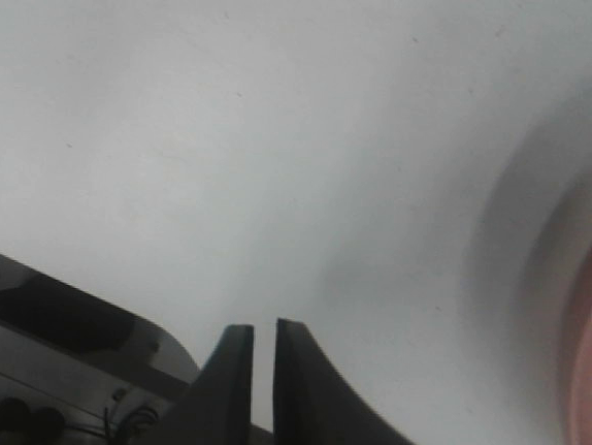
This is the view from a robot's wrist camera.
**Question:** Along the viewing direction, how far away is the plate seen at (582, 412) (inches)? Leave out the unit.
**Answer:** 8.3

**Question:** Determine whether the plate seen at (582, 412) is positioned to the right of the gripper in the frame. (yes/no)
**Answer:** yes

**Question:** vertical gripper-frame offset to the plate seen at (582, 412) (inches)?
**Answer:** down: 2.9

